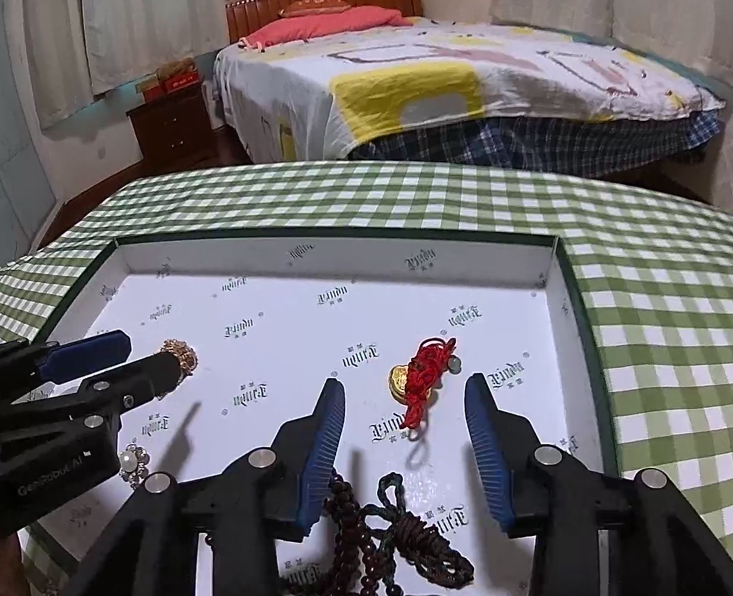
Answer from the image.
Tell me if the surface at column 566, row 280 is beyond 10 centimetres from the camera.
Yep
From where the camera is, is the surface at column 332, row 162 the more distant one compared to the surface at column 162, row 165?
Nope
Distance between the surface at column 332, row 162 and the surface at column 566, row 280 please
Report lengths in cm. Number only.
32.4
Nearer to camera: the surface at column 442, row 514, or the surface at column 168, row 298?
surface at column 442, row 514
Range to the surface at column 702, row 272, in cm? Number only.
19.0
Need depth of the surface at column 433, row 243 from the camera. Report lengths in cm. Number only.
20.0
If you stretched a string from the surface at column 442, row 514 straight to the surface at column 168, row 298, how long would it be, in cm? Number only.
22.4
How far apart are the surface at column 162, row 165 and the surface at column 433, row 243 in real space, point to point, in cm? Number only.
220.0
